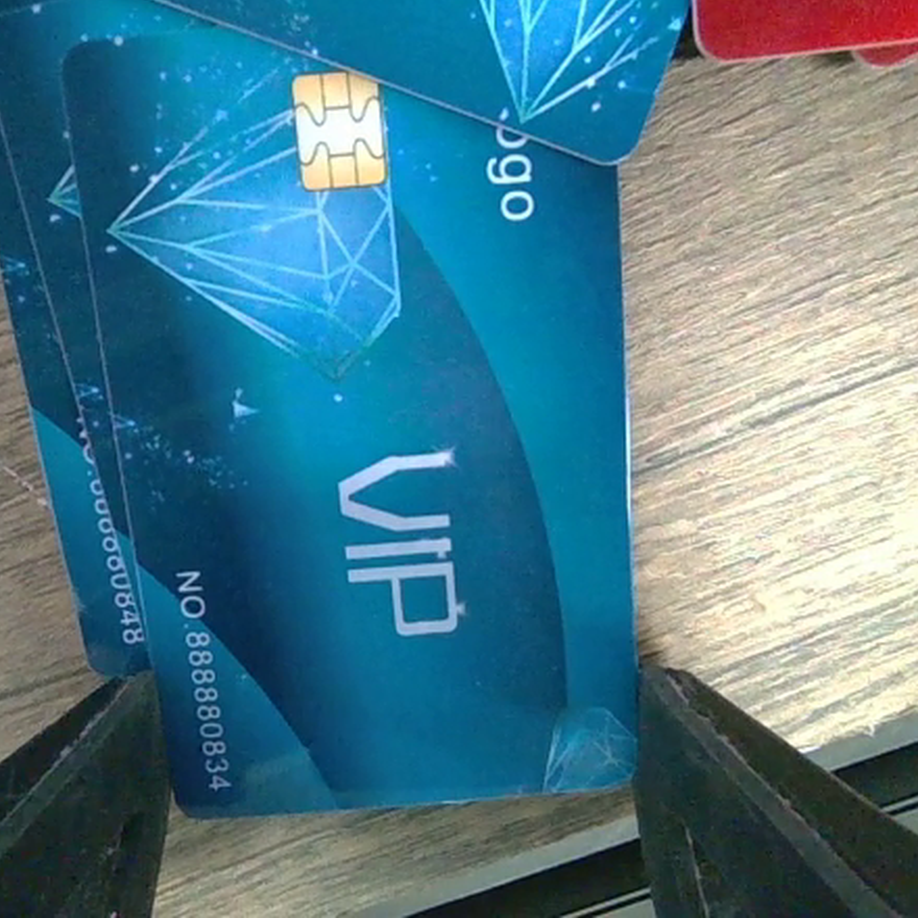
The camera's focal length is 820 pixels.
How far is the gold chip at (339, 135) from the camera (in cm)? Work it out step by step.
Physical size ≈ 1.1 cm
Opposite edges: (334, 74), (344, 188)
Apparent size = √((344 - 334)² + (188 - 74)²) = 114 px
Depth = focal length × physical size / apparent size = 820 × 1.1 / 114 = 7.9 cm
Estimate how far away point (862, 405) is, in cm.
8.9
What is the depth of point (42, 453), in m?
0.089
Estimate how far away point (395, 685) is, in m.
0.092
